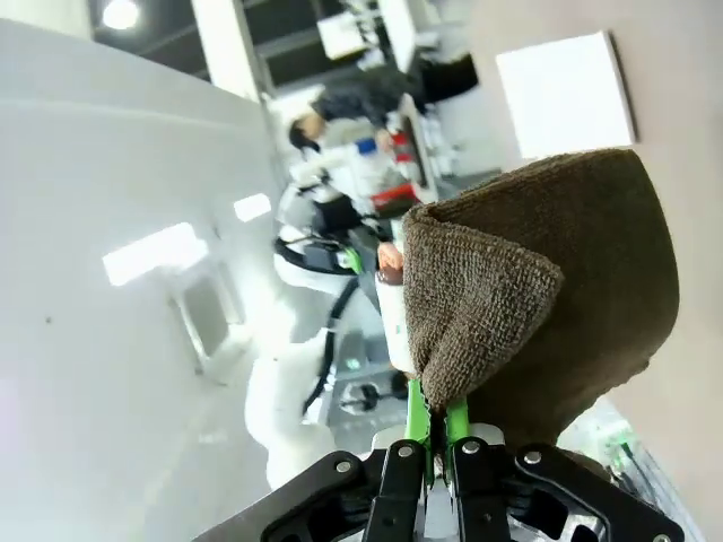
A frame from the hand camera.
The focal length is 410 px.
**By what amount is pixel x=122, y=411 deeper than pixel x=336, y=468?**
171.0 centimeters

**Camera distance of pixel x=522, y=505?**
8.7 centimeters

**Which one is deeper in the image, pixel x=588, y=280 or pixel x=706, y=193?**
pixel x=706, y=193

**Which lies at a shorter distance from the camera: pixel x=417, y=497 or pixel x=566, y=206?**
pixel x=417, y=497

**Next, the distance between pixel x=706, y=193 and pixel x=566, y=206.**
22.1 centimeters

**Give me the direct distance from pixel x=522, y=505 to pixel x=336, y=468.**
4.8 centimeters

